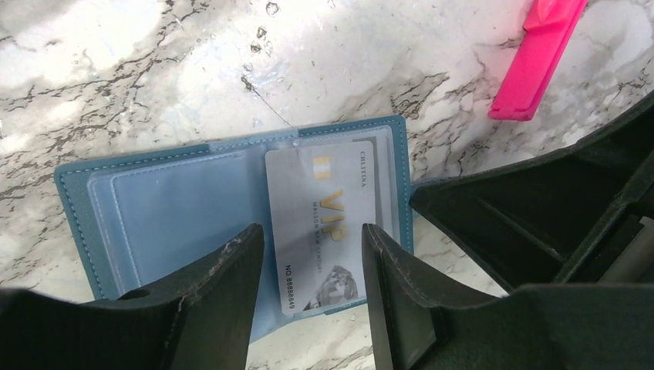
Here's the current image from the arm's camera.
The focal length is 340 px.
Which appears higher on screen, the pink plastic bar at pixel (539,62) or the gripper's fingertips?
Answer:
the pink plastic bar at pixel (539,62)
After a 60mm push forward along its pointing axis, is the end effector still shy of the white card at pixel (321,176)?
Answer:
no
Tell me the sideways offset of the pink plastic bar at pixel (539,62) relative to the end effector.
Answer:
right by 12.5cm
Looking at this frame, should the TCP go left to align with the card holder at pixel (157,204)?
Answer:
yes
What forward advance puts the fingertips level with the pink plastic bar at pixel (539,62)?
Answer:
9.1cm
